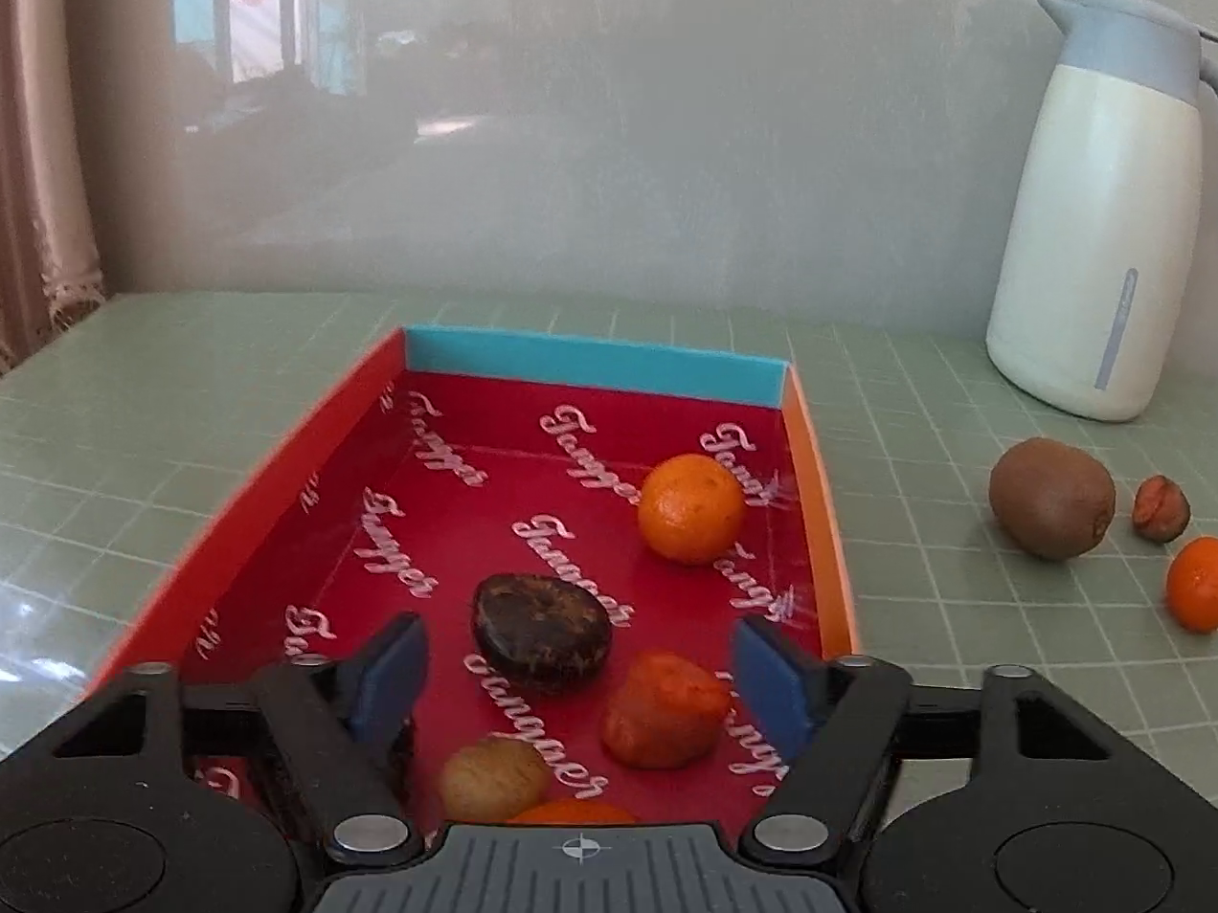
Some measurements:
Could you estimate how far the dark brown fruit at (542, 632) is from the camera? [centimeters] Reply in plain English. Answer: Approximately 18.9cm.
Tell me the distance between the camera and the white thermos jug. [centimeters] Reply in plain English. Answer: Depth: 30.3cm.
Quick check: width of the dark brown fruit at (542, 632)? [centimeters] Reply in plain English. Answer: 3.9cm or so.
Can you tell me which is farther away, the red box or the kiwi? Reply in plain English. Answer: the kiwi
Figure out whether the small tan fruit at (494, 780) or the small reddish fruit at (1160, 507) is nearer the camera. Reply in plain English. Answer: Pretty sure it's the small tan fruit.
